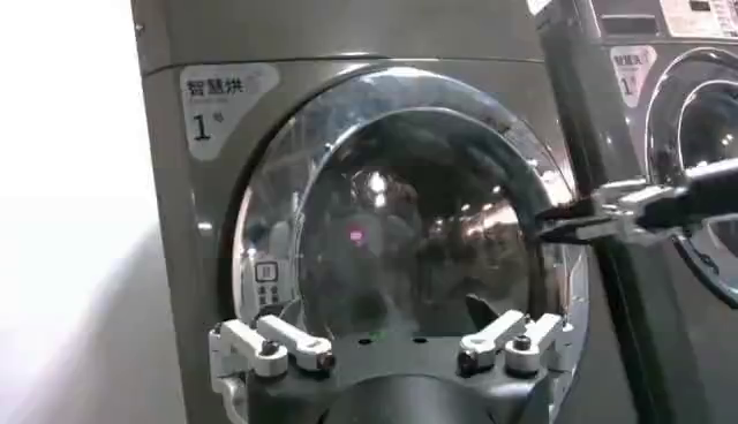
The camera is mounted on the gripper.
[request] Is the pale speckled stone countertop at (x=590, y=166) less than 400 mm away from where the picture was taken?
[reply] No pale speckled stone countertop in view, so I can't say.
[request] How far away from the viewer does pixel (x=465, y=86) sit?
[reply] The distance between the lens and pixel (x=465, y=86) is 572 mm.
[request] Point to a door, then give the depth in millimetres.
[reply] (x=405, y=231), 541 mm
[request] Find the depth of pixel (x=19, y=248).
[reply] Pixel (x=19, y=248) lies at roughly 1109 mm from the camera.
